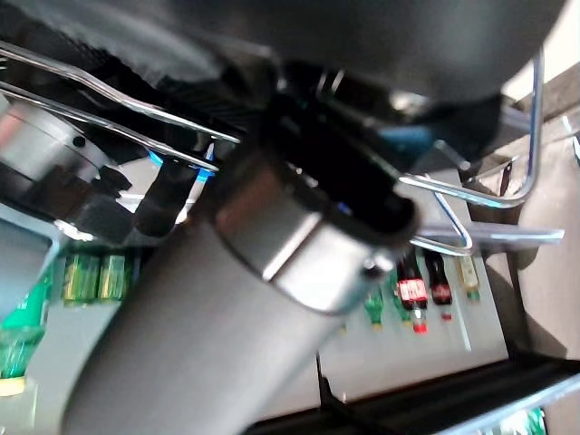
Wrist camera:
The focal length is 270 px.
The camera depth at the surface at (407, 328) is 84.1 centimeters.
